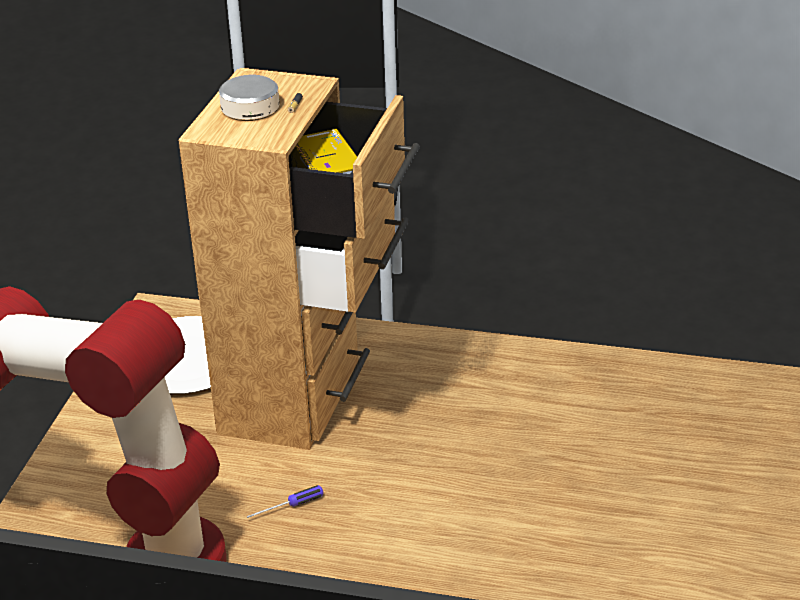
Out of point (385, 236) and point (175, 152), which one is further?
point (175, 152)

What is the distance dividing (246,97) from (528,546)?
2.503ft

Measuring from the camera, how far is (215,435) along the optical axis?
7.662 ft

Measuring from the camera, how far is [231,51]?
362.5 cm

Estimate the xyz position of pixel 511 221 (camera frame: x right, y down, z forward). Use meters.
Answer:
(0.320, -0.225, 4.175)

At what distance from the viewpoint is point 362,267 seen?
2.135 m

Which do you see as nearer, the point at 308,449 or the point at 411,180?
the point at 308,449

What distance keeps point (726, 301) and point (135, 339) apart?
2.300 m

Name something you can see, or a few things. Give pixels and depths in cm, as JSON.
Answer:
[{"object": "can", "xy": [249, 97], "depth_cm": 205.8}]

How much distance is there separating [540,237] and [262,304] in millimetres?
2044

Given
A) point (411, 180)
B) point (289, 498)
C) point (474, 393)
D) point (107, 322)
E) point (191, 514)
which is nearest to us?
point (107, 322)

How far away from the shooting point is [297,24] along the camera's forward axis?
357.3 cm

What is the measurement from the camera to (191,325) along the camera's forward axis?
2.565m

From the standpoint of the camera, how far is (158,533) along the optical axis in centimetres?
198.0

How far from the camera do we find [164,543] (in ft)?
6.634

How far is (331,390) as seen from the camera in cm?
233.1

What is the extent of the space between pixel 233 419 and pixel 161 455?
1.219 feet

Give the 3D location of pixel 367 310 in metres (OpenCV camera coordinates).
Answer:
(-0.086, 0.028, 3.833)
